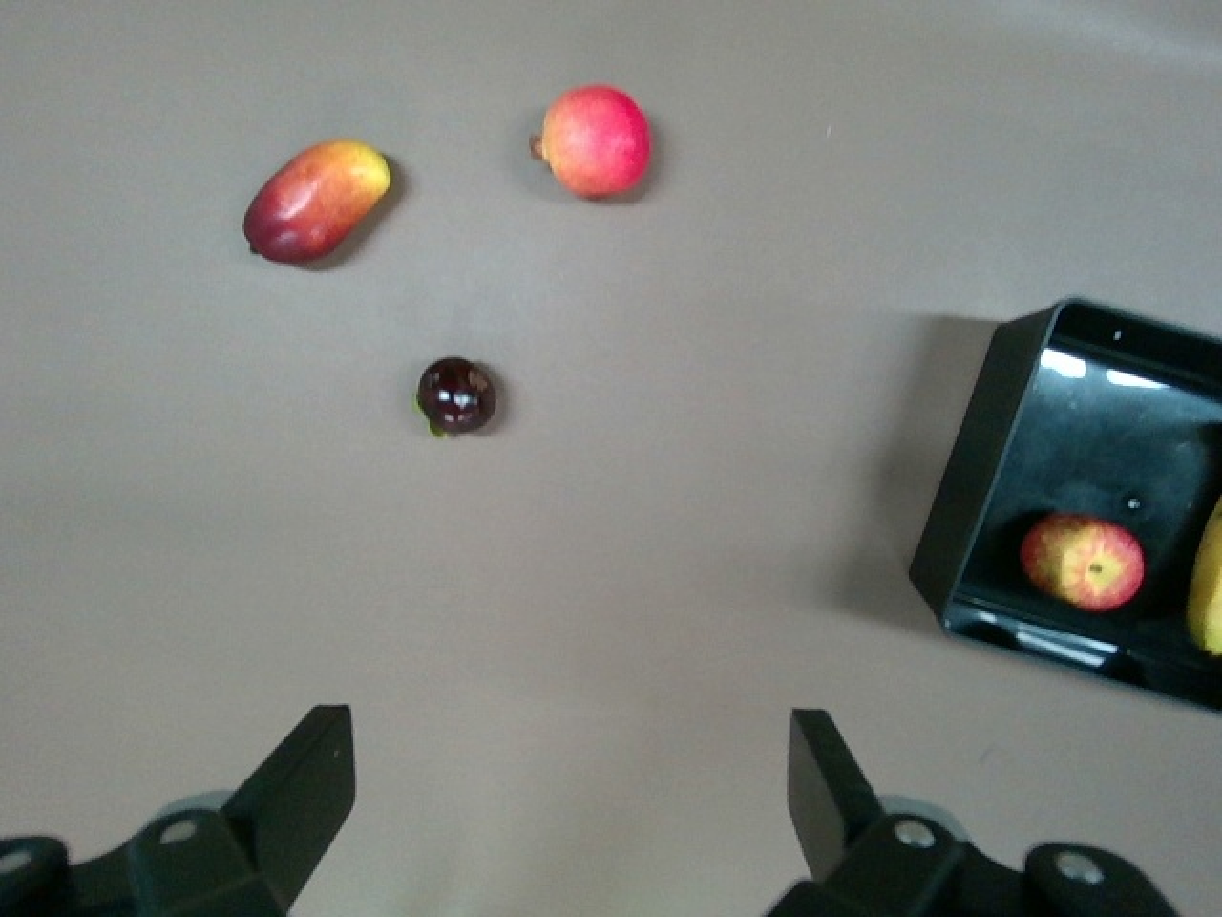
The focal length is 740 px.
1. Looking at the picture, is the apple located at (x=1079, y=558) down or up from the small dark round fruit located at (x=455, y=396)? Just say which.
Down.
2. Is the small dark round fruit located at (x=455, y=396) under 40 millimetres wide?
No.
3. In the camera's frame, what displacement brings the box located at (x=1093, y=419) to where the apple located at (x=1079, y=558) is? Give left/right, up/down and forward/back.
42 millimetres left / 104 millimetres down / 49 millimetres back.
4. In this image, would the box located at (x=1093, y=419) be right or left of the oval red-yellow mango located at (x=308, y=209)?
Right.
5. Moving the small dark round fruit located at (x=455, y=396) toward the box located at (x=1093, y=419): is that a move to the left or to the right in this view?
Right.
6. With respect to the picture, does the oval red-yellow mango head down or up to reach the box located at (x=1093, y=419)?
Down.
